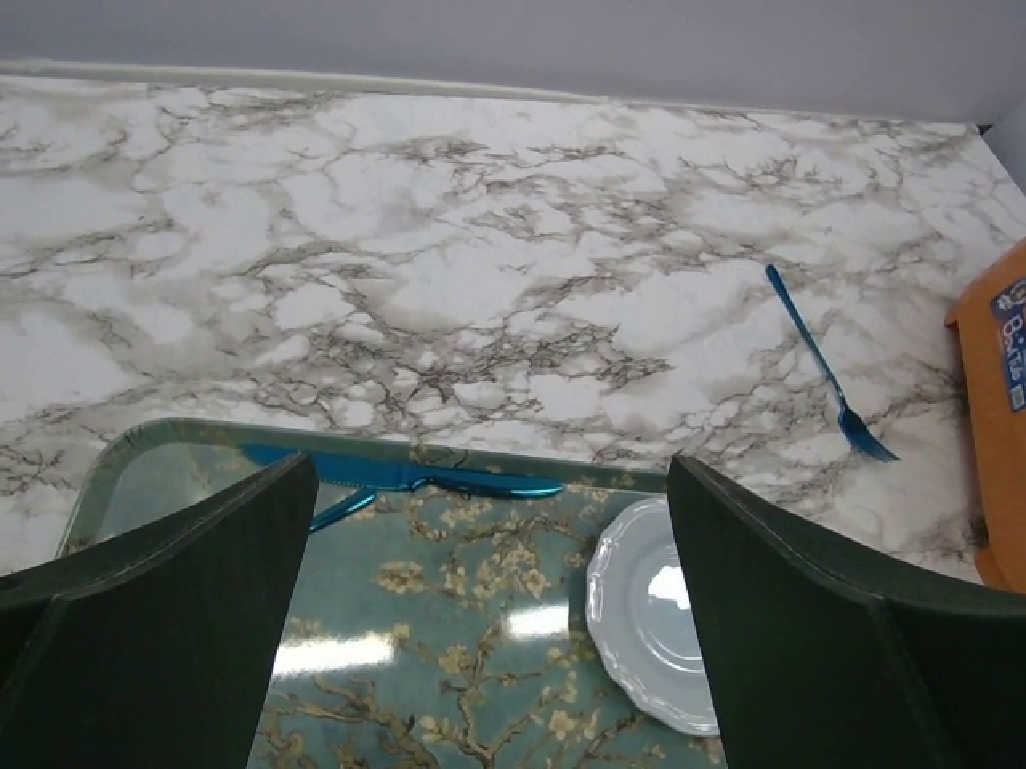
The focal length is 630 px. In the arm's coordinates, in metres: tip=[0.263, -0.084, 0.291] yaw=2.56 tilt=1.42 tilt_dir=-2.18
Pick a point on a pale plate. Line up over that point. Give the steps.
Pale plate: pixel (638, 604)
Where the gripper would land: (416, 648)
Error right in the picture ~ 0.140 m
Error up in the picture ~ 0.029 m
Picture right, in the arm's axes = (cos(yaw), sin(yaw)) = (cos(2.56), sin(2.56)) = (-0.836, 0.549)
Picture up, in the arm's axes = (-sin(yaw), cos(yaw)) = (-0.549, -0.836)
Move = error right * picture right + error up * picture up = 0.140 * (-0.836, 0.549) + 0.029 * (-0.549, -0.836) = (-0.133, 0.053) m
Target = tip + move = (0.263, -0.084) + (-0.133, 0.053) = (0.130, -0.031) m
Distance to move = sqrt((-0.133)**2 + 0.053**2) = 0.143 m
Lined up already (within 0.02 m)? 0.143 >= 0.02, so no
